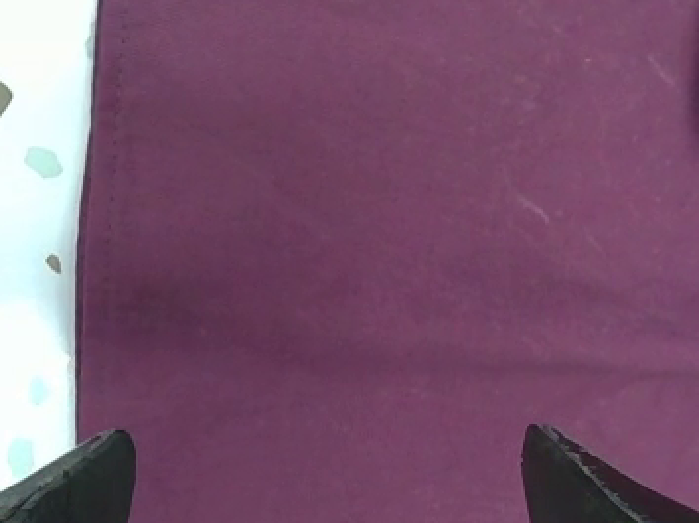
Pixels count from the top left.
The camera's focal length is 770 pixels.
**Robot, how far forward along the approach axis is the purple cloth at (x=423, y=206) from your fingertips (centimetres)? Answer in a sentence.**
To be level with the purple cloth at (x=423, y=206), the gripper must still advance 8.3 centimeters.

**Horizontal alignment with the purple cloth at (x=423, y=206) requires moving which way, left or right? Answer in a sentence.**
Measured against the claw, the purple cloth at (x=423, y=206) lies right.

